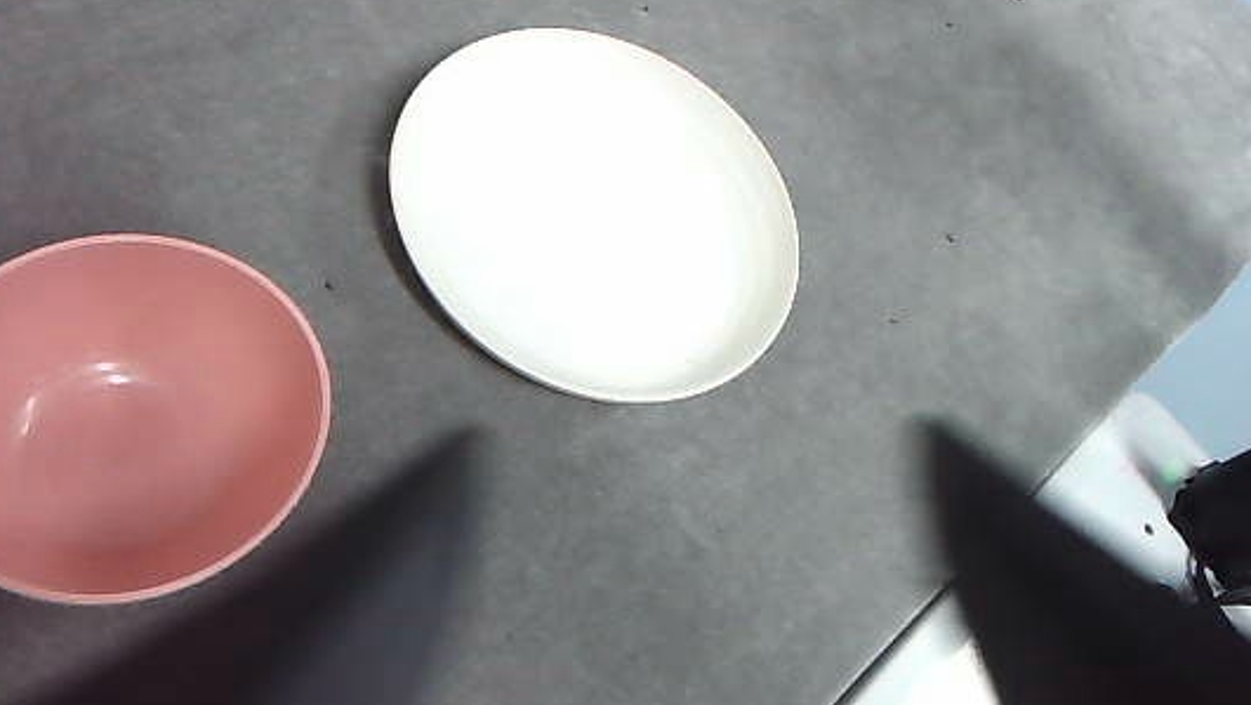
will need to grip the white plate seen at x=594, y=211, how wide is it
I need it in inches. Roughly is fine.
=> 8 in
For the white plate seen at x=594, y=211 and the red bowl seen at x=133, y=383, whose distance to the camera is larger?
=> The white plate
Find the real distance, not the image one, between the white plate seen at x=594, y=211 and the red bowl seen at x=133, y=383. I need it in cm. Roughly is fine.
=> 21 cm
